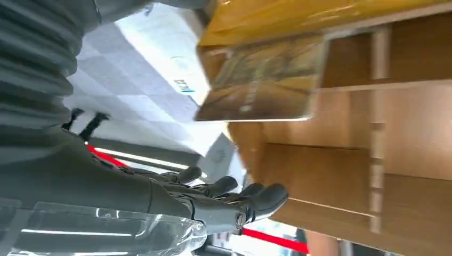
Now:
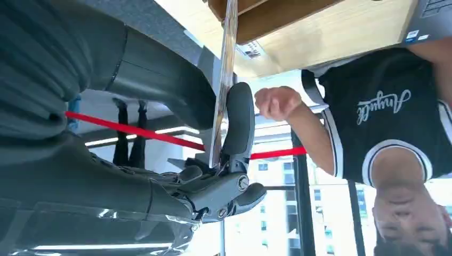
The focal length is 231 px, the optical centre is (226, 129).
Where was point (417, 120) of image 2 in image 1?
out of view
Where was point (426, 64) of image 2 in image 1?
out of view
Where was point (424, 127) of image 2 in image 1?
out of view
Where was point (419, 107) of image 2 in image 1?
out of view
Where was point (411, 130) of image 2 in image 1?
out of view
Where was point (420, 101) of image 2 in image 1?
out of view
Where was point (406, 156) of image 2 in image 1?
out of view
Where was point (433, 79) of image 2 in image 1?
out of view
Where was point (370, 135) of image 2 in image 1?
out of view
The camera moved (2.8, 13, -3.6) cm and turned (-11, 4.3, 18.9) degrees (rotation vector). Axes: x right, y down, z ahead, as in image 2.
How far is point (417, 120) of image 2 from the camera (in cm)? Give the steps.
Same point in image 1: out of view, so can't triangulate
Depth ≈ 71.4 cm
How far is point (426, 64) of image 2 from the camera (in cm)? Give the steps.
Same point in image 1: out of view, so can't triangulate
Depth ≈ 73.2 cm
